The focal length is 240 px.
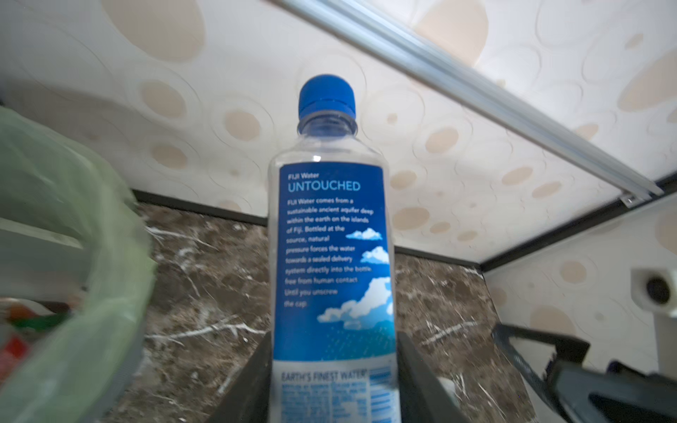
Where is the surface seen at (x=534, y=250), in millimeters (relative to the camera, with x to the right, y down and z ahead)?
(618, 111, 732)

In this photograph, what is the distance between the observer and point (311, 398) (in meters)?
0.070

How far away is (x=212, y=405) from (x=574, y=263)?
0.913m

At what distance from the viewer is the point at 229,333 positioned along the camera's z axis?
0.416m

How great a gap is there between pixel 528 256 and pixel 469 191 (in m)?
0.405

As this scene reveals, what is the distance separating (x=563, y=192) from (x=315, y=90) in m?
0.726

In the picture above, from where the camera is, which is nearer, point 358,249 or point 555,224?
point 358,249

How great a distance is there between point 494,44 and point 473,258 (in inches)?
27.71

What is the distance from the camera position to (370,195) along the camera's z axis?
0.085 m

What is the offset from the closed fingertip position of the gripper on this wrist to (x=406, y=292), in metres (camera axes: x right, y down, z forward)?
(0.190, 0.151, 0.538)

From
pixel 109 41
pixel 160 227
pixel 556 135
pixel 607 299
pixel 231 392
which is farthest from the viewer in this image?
pixel 607 299

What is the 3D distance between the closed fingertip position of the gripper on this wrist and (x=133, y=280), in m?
0.150

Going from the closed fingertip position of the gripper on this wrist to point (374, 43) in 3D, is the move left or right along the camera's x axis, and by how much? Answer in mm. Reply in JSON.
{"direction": "right", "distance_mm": 46}

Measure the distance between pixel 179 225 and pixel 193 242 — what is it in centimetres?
4.4

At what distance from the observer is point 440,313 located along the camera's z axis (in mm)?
644

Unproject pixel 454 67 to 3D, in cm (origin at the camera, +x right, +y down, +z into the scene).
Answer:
(15.6, -17.7, 31.0)

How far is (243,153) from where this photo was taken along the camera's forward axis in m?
0.440

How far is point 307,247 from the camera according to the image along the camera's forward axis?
77mm

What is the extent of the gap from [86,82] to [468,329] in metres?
0.920

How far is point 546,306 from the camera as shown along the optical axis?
2.274ft

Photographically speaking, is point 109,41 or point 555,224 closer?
point 109,41

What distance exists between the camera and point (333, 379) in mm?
70

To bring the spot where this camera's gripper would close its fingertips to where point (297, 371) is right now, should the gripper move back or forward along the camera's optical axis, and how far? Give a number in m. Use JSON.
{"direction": "back", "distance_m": 0.022}

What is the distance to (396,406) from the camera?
0.246 ft

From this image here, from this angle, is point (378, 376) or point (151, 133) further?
point (151, 133)

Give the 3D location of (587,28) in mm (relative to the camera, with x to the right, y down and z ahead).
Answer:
(320, -217, 300)

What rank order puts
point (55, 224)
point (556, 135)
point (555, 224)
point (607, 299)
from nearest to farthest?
point (55, 224), point (556, 135), point (607, 299), point (555, 224)
